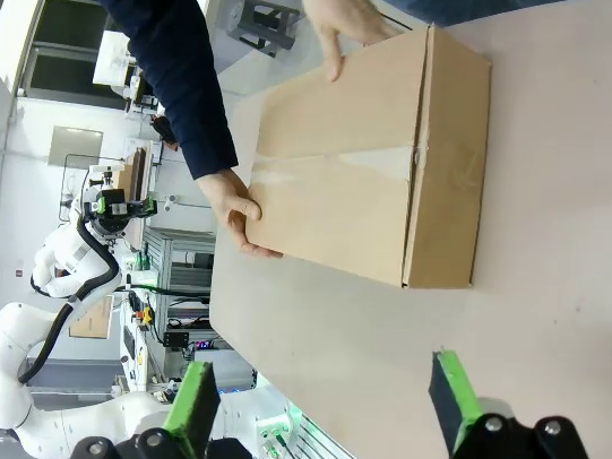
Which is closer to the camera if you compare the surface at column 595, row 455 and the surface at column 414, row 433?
surface at column 595, row 455
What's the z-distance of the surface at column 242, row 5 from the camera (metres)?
2.407
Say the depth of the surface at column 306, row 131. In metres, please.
0.510
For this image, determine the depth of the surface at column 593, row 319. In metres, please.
0.285
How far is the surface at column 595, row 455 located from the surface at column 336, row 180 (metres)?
0.381
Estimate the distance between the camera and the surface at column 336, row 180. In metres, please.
0.443
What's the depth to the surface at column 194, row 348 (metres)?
2.196
